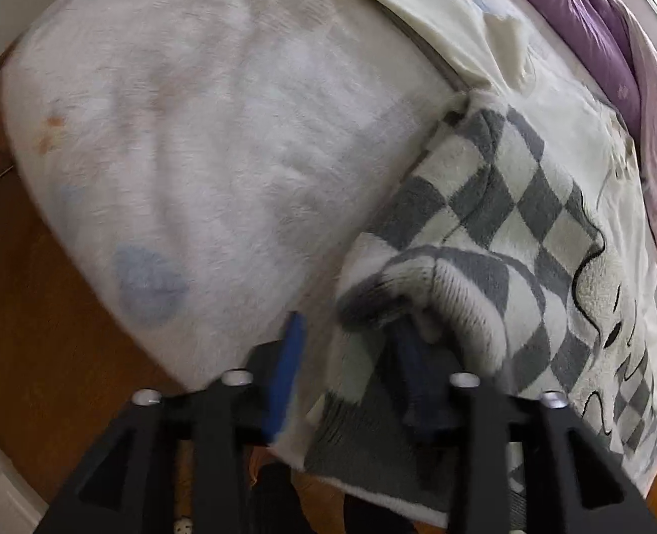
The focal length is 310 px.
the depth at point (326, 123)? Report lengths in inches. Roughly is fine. 9 in
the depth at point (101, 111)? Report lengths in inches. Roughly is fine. 7 in
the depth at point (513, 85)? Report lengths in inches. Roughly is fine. 11 in
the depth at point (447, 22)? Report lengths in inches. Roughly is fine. 10 in
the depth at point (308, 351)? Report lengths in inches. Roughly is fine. 8 in
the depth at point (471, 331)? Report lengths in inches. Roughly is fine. 5 in
